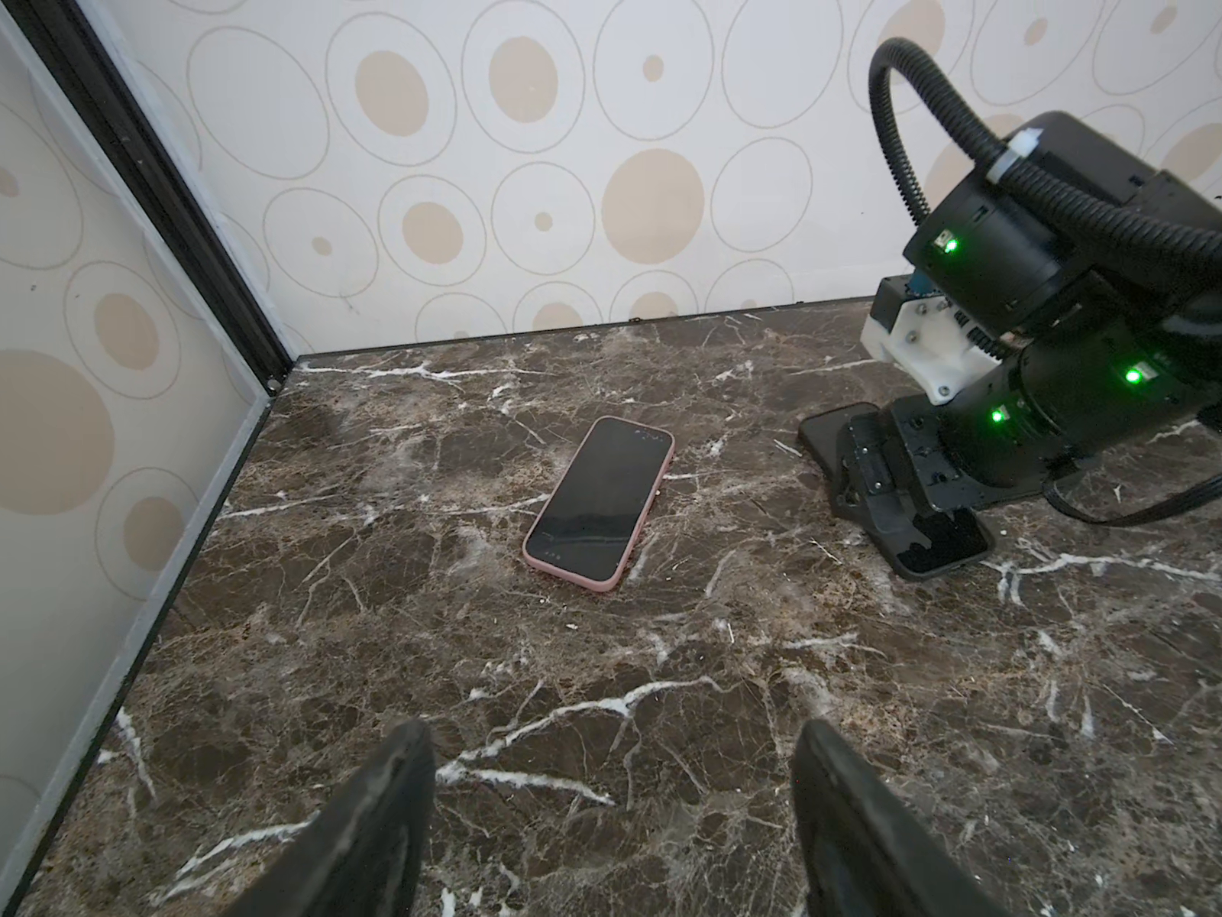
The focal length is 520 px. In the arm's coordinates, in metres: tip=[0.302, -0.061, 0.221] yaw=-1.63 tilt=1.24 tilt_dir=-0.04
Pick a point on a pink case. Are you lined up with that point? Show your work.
Pink case: at (600, 502)
Spot straight below the gripper: (635, 906)
Offset right in the image ≈ -0.016 m
Offset up in the image ≈ 0.224 m
Image right, in the arm's axes = (cos(yaw), sin(yaw)) = (cos(-1.63), sin(-1.63)) = (-0.059, -0.998)
Image up, in the arm's axes = (-sin(yaw), cos(yaw)) = (0.998, -0.059)
Move = offset right · image right + offset up · image up = -0.016 · (-0.059, -0.998) + 0.224 · (0.998, -0.059) = (0.224, 0.003) m
New position = tip + move = (0.302, -0.061) + (0.224, 0.003) = (0.526, -0.058) m
Length of the move = √(0.224² + 0.003²) = 0.224 m
Lined up (within 0.02 m)? 0.224 ≥ 0.02, so no
